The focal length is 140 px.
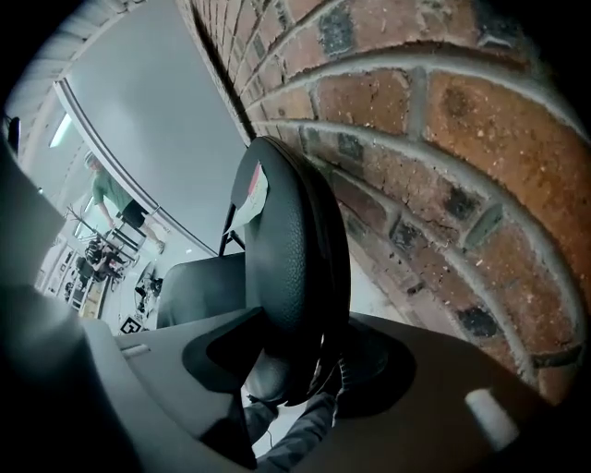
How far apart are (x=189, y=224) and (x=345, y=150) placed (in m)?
0.774

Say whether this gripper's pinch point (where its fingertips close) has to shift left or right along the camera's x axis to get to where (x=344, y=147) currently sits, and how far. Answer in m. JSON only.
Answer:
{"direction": "right", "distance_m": 0.061}

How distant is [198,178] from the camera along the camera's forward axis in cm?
50.4

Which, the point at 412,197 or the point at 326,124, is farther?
the point at 326,124

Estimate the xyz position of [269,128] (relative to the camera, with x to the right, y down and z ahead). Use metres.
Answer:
(-0.073, -0.309, 0.320)

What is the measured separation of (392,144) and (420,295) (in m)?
0.166

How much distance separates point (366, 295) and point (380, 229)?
9.72 inches

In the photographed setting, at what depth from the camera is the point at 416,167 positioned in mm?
74

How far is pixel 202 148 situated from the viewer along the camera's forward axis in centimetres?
43.5

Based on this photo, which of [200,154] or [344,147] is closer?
[344,147]

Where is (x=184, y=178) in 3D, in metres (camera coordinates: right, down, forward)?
(-0.475, -0.266, 0.473)

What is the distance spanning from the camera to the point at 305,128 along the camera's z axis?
17.6 centimetres

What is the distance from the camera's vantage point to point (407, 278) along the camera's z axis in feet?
0.471

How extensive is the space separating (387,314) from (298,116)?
0.406 metres

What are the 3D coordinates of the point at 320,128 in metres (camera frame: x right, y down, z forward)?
(0.032, -0.140, 0.145)

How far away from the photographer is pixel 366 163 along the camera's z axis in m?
0.118

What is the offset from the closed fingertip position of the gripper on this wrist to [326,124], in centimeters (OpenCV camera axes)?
(4.3, -18.8, 2.5)

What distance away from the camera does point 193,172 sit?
1.565 feet

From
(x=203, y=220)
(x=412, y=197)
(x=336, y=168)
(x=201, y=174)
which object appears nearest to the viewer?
(x=412, y=197)

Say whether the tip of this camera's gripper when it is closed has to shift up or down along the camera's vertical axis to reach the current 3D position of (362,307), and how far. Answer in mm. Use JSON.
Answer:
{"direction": "down", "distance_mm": 167}

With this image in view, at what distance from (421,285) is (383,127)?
0.536 feet

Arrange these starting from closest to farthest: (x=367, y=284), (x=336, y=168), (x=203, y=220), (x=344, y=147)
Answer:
(x=344, y=147)
(x=336, y=168)
(x=367, y=284)
(x=203, y=220)

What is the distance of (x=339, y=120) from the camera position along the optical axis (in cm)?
11.2

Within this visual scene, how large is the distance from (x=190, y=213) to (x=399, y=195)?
0.781 meters

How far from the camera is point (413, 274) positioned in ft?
0.428

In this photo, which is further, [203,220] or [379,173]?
[203,220]

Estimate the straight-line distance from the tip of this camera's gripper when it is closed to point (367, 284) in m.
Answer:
0.245
